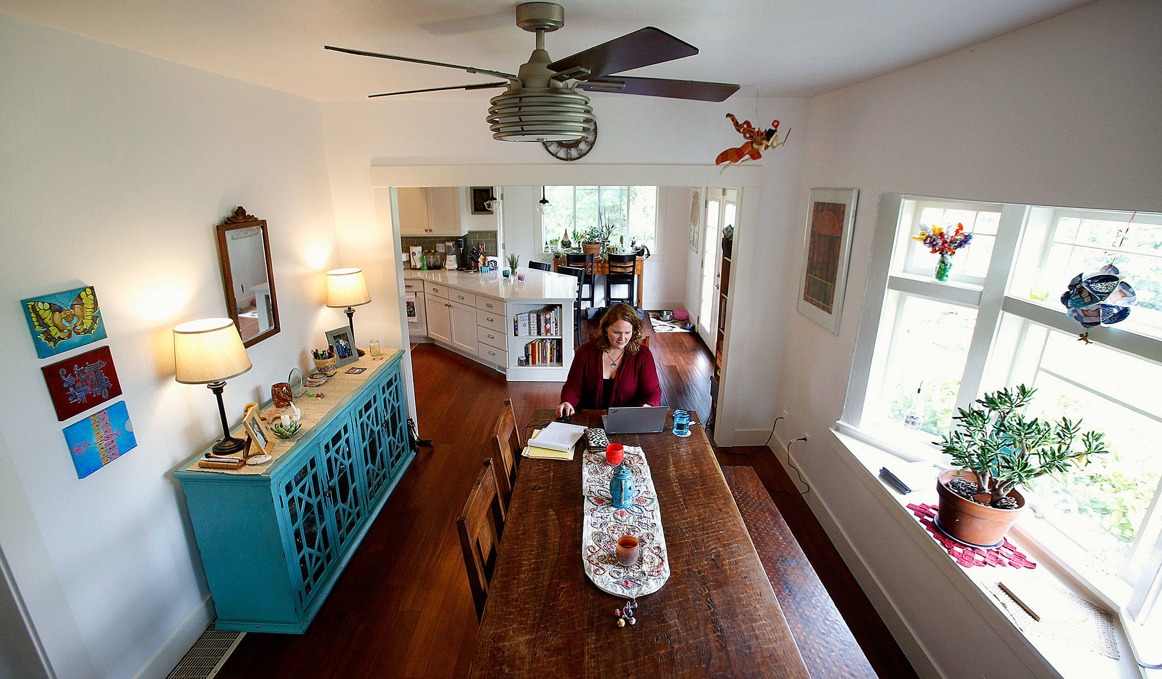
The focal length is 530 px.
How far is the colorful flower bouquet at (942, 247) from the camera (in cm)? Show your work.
Edges: (911, 237), (972, 237)
Real span ≈ 30.0 cm
Apparent span = 972 − 911 = 61 px
Depth = focal length × real span / apparent span = 530 × 30.0 / 61 = 260.7 cm
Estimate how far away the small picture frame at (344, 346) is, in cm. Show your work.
Edges: (336, 328), (349, 364)
Real span ≈ 26.1 cm
Apparent span = √((349 − 336)² + (364 − 328)²) = 38 px
Depth = focal length × real span / apparent span = 530 × 26.1 / 38 = 364.0 cm
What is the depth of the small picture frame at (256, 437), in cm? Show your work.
Edges: (255, 402), (261, 463)
Real span ≈ 28.0 cm
Apparent span = √((261 − 255)² + (463 − 402)²) = 61 px
Depth = focal length × real span / apparent span = 530 × 28.0 / 61 = 243.3 cm
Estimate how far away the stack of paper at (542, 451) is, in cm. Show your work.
Edges: (523, 447), (574, 451)
Real span ≈ 24.9 cm
Apparent span = √((574 − 523)² + (451 − 447)²) = 51 px
Depth = focal length × real span / apparent span = 530 × 24.9 / 51 = 258.8 cm
